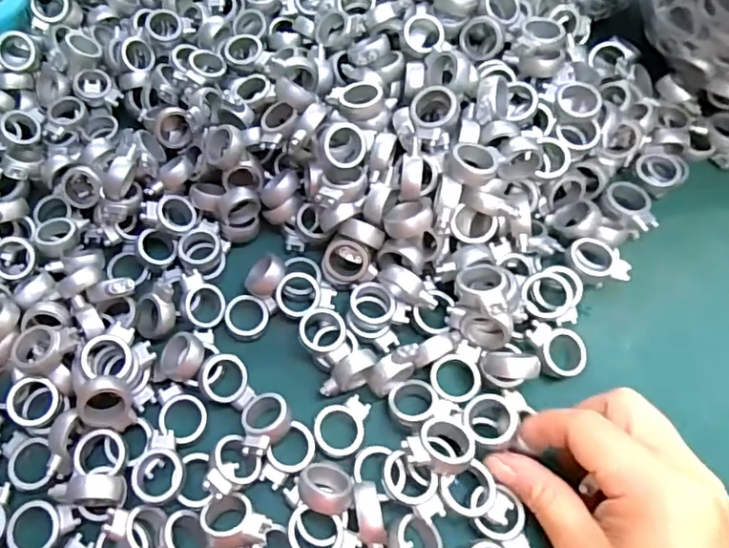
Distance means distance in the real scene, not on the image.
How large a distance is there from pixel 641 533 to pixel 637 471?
0.075 feet

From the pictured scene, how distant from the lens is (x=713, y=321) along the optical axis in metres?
0.372

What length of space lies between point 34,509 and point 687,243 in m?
0.407

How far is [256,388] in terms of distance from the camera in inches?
12.47

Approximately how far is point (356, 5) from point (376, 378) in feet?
0.821

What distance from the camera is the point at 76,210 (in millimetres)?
334

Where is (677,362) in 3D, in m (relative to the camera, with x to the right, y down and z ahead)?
(0.170, 0.048, 0.358)

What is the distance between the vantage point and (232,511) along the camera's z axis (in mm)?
284

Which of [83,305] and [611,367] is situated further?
[611,367]

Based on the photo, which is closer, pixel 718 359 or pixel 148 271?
pixel 148 271

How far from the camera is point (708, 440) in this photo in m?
0.337

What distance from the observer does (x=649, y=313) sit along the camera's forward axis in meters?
0.368

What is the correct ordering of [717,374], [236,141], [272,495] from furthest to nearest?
[717,374] → [236,141] → [272,495]

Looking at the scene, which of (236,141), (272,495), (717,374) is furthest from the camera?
(717,374)

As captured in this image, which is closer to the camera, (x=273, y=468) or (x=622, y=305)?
(x=273, y=468)

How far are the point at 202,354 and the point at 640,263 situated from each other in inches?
10.65

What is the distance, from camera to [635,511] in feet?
0.826

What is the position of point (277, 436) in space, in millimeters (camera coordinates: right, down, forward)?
(-47, 83, 290)

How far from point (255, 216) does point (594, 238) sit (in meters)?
0.205

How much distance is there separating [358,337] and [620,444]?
0.131m

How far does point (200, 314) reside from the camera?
0.325 metres

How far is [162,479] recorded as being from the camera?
28.5 cm

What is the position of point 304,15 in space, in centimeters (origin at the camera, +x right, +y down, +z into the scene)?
(-4.4, -18.3, 38.7)
